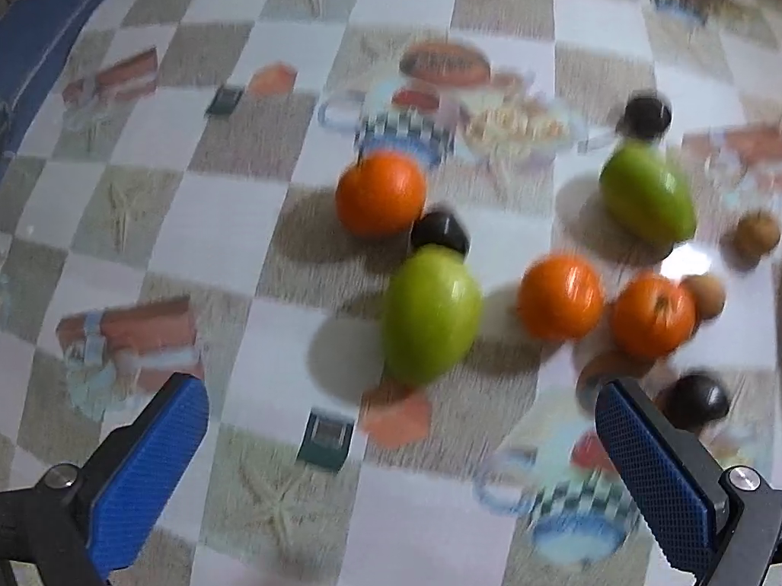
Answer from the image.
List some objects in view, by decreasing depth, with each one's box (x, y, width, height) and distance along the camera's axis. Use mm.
1. green mango: [599, 141, 97, 105]; 188 mm
2. small brown longan: [733, 210, 48, 51]; 185 mm
3. small brown longan: [681, 273, 45, 49]; 175 mm
4. green mango: [381, 245, 101, 141]; 170 mm

